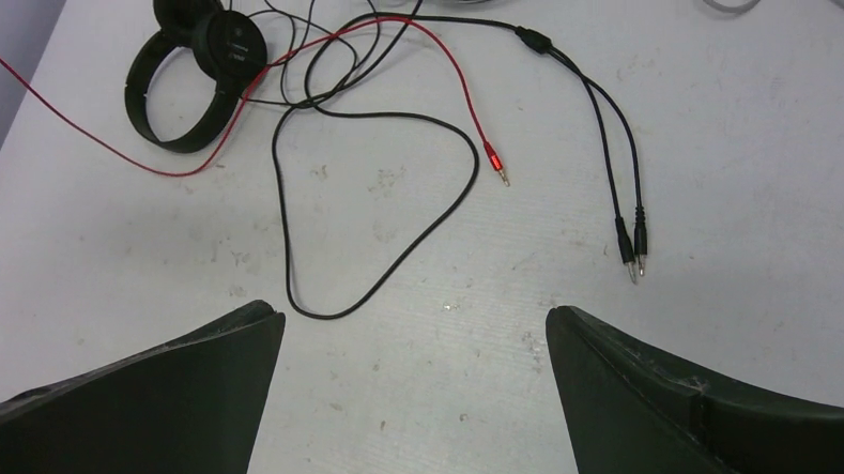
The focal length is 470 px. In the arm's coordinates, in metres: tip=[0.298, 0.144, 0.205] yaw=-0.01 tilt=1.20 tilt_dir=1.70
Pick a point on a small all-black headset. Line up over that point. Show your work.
Small all-black headset: pixel (209, 29)
Where the gripper would land: (512, 361)
Error right in the picture ≈ -0.259 m
Error up in the picture ≈ 0.311 m
Picture right, in the arm's axes = (cos(yaw), sin(yaw)) = (cos(-0.01), sin(-0.01)) = (1.000, -0.010)
Picture up, in the arm's axes = (-sin(yaw), cos(yaw)) = (0.010, 1.000)
Move = error right · picture right + error up · picture up = -0.259 · (1.000, -0.010) + 0.311 · (0.010, 1.000) = (-0.256, 0.314) m
Goal = tip + move = (0.298, 0.144) + (-0.256, 0.314) = (0.042, 0.458) m
Distance to move = √((-0.256)² + 0.314²) = 0.405 m
Lined up to begin with (within 0.02 m)? 0.405 ≥ 0.02, so no
